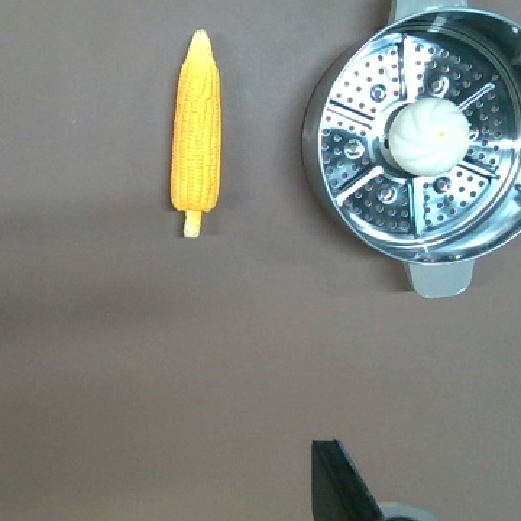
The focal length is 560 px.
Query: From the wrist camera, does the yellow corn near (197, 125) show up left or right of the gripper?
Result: The lateral correction needed for the yellow corn near (197, 125) is to the right.
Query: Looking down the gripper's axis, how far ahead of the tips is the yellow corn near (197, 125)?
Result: For the fingertips to be even with the yellow corn near (197, 125), the arm must advance 40.6 cm.
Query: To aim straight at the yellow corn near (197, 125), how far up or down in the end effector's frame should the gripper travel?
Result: In the eye-in-hand camera, the up/down gap between the gripper's aim and the yellow corn near (197, 125) is 13.4 cm up.
